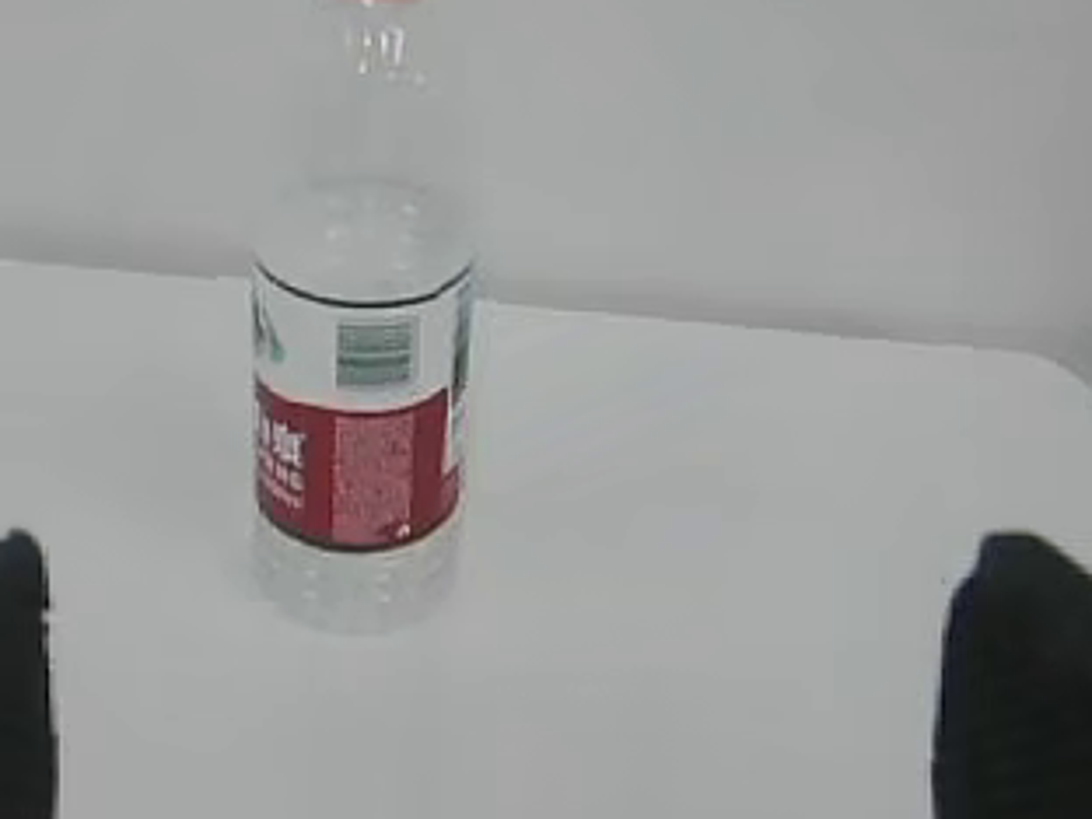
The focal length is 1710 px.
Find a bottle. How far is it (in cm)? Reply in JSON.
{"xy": [362, 278], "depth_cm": 44.4}
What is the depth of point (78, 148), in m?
0.674
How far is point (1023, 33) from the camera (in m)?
0.621
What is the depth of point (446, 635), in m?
0.524
